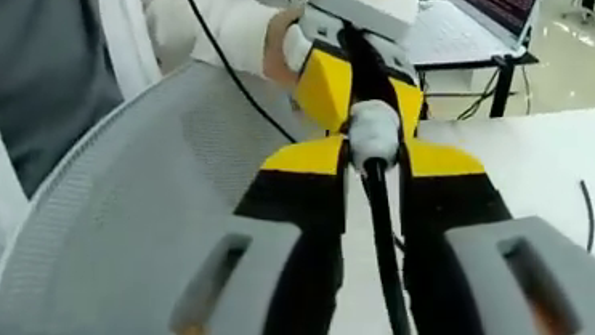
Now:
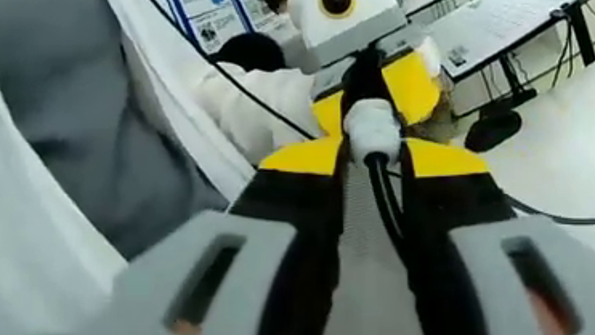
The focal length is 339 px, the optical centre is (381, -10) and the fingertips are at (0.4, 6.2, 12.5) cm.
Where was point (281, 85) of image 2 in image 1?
[230, 3]
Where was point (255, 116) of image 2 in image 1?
[186, 19]
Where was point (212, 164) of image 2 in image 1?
[122, 52]
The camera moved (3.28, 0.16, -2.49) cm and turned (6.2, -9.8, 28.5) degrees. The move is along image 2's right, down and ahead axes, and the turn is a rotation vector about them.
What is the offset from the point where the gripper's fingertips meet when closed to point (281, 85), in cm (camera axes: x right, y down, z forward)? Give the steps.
In image 1: (230, 3)
Lens distortion: too large to triangulate
Estimated depth ≈ 34.4 cm
Right of the camera ≈ -10.8 cm
Down from the camera ≈ 10.3 cm
Offset = (right, down, depth) - fingertips = (-10.8, 10.3, 34.4) - (0.4, 6.2, 12.5) = (-11.2, 4.1, 21.9) cm
Would closing now pinch that exact spot? no
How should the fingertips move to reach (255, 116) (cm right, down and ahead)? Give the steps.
In image 1: (186, 19)
Lens distortion: too large to triangulate
Estimated depth ≈ 31.6 cm
Right of the camera ≈ -13.0 cm
Down from the camera ≈ 13.0 cm
Offset = (right, down, depth) - fingertips = (-13.0, 13.0, 31.6) - (0.4, 6.2, 12.5) = (-13.4, 6.8, 19.1) cm
Would closing now pinch that exact spot? no
